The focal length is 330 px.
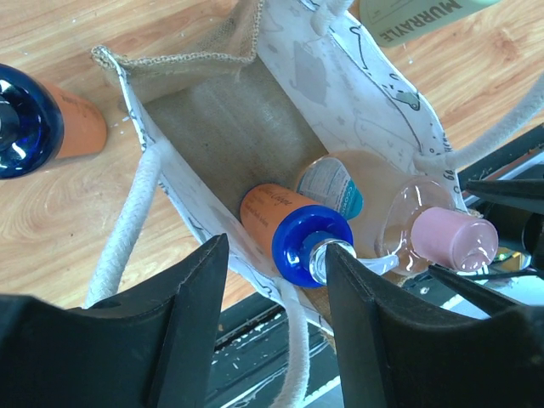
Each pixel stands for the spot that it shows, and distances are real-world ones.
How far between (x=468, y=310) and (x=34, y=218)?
51.9 centimetres

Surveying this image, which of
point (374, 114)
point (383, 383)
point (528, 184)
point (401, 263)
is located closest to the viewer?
point (383, 383)

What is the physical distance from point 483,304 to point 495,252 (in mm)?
42

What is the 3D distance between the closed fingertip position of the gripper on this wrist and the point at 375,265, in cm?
6.2

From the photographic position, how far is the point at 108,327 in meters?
0.046

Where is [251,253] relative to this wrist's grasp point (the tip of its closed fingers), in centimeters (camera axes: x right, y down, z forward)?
(-1.8, 1.4, 8.4)

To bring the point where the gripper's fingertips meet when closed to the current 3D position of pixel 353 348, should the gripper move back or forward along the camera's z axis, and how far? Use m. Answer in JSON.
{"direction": "back", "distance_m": 0.058}

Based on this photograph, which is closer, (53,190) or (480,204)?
(53,190)

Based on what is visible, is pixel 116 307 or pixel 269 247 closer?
pixel 116 307

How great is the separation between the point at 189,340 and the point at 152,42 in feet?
0.915

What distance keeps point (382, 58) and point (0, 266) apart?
343 mm

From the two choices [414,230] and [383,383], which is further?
[414,230]

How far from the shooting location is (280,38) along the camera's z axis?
250 millimetres

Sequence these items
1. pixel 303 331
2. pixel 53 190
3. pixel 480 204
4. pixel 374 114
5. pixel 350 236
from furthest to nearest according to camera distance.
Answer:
1. pixel 480 204
2. pixel 53 190
3. pixel 374 114
4. pixel 350 236
5. pixel 303 331

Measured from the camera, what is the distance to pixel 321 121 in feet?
1.026

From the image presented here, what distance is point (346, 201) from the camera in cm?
23.9

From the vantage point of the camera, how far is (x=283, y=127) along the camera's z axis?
12.95 inches

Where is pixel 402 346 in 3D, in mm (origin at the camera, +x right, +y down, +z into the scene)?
(22, 24, 57)

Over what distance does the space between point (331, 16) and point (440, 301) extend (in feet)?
1.270

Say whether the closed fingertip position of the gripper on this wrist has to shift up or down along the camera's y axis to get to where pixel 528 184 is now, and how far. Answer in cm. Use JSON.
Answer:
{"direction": "up", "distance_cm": 2.8}

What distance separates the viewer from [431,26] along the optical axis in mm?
281

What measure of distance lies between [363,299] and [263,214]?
0.559 ft

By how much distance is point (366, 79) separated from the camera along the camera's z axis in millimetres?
214

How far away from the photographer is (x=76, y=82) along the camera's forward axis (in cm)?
27.5

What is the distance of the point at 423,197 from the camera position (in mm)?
197

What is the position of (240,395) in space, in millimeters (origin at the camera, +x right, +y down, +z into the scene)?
(-41, 214, 373)

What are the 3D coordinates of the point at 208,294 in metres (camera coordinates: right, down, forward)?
(-0.023, 0.029, 0.110)
